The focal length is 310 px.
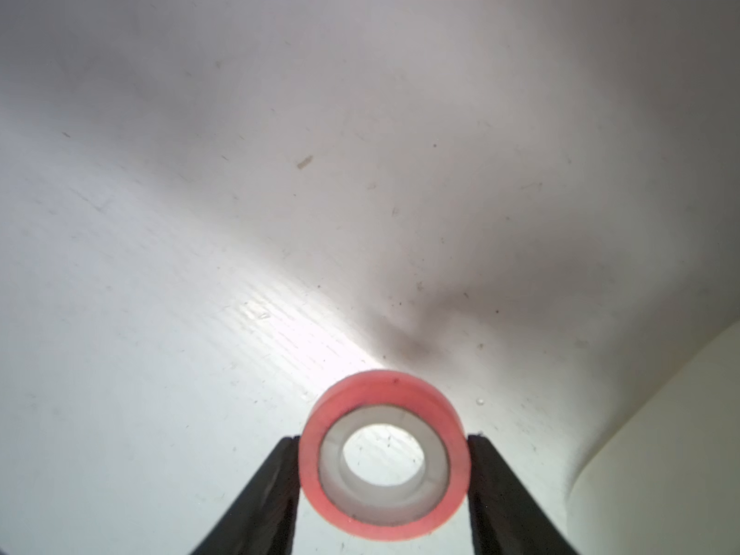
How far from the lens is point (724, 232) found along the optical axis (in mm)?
114

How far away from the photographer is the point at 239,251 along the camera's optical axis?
13.9 cm

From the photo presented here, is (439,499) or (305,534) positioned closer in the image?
(439,499)

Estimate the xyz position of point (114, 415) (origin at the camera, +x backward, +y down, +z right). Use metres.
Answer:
(-0.164, 0.066, -0.130)

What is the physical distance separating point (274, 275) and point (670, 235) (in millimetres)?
161

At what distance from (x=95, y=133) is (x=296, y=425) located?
151 mm

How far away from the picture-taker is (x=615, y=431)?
134 mm

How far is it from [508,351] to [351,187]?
9.3 cm

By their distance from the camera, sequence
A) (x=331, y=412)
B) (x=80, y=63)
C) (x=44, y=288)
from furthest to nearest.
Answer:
1. (x=44, y=288)
2. (x=80, y=63)
3. (x=331, y=412)

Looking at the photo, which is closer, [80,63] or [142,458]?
[80,63]

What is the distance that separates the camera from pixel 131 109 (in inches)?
5.27

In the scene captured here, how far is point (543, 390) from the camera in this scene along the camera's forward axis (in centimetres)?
13.5

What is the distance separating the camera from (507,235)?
124 millimetres

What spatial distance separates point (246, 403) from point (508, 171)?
15.2 cm

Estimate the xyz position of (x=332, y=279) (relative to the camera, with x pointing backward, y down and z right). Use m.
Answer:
(-0.136, 0.001, -0.016)

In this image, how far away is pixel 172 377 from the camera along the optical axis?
0.155 meters

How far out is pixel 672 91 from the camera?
0.355 ft
